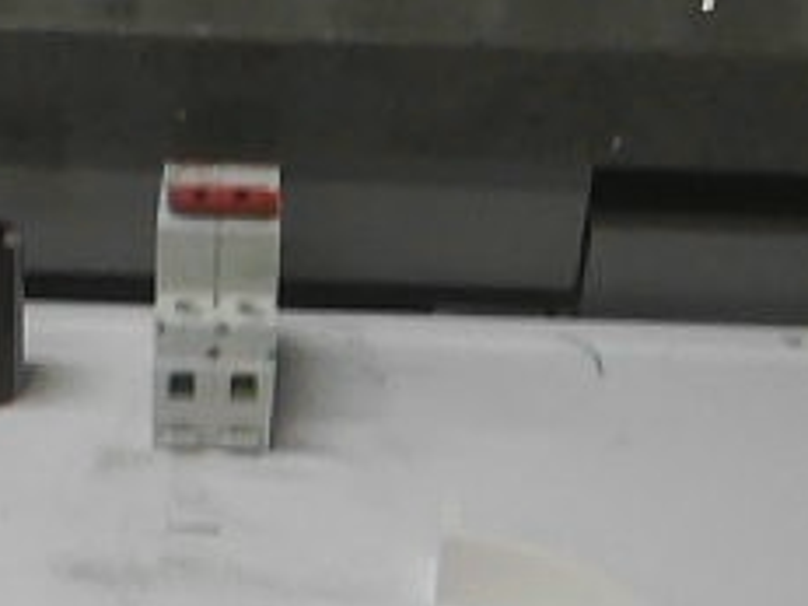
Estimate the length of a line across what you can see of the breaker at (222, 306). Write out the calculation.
True size ≈ 3.4 cm
Endpoints: (154, 304), (273, 308)
Size in the image = √((273 − 154)² + (308 − 304)²) = 119 px
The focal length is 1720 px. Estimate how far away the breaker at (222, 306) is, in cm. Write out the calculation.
Distance = focal length × true size ÷ size in the image = 1720 × 3.4 ÷ 119 = 49.1 cm
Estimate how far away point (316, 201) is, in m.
0.581
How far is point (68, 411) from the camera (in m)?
0.528
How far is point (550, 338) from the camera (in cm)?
57.6
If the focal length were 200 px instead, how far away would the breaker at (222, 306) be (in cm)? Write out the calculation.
Distance = focal length × true size ÷ size in the image = 200 × 3.4 ÷ 119 = 5.7 cm
